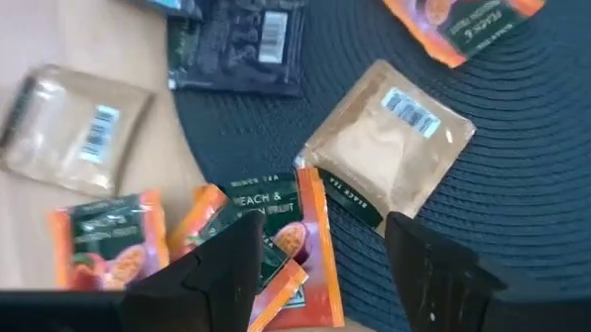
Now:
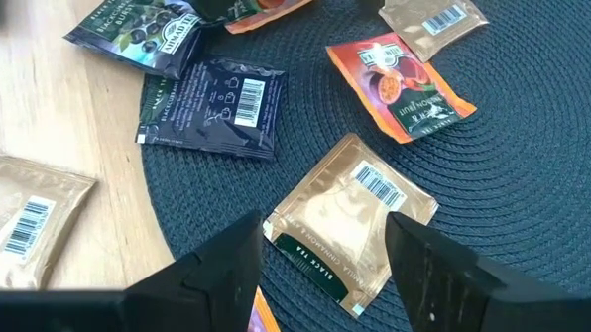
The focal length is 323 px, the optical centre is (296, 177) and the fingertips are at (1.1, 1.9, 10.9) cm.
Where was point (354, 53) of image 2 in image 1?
out of view
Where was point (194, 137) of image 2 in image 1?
[221, 78]
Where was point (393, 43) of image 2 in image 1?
out of view
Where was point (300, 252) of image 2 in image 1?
[334, 183]
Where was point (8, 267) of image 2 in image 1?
[88, 165]
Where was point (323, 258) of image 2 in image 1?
[356, 187]
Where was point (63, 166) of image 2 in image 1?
[122, 80]
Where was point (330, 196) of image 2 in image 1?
[361, 127]
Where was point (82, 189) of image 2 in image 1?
[140, 101]
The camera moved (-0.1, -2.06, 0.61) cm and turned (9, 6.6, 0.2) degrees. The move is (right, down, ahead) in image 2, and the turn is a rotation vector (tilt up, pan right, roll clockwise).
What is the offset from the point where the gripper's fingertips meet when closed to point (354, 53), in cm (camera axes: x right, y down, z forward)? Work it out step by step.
In image 1: out of view, so can't triangulate
Estimated depth: about 19.9 cm
Right of the camera = (x - centre x) * depth / focal length = (354 - 296) * 19.9 / 323 = 3.6 cm
Down from the camera = (y - centre y) * depth / focal length = (53 - 177) * 19.9 / 323 = -7.6 cm
From the fingertips = (right, down, depth) - fingertips = (3.6, -7.6, 19.9) - (1.1, 1.9, 10.9) = (2.5, -9.5, 9.0) cm
Is that point where the fingertips would close? no
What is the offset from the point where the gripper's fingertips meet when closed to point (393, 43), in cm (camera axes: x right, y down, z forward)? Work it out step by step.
In image 1: out of view, so can't triangulate
Estimated depth: about 20.7 cm
Right of the camera = (x - centre x) * depth / focal length = (393 - 296) * 20.7 / 323 = 6.2 cm
Down from the camera = (y - centre y) * depth / focal length = (43 - 177) * 20.7 / 323 = -8.6 cm
From the fingertips = (right, down, depth) - fingertips = (6.2, -8.6, 20.7) - (1.1, 1.9, 10.9) = (5.1, -10.5, 9.8) cm
Is that point where the fingertips would close? no
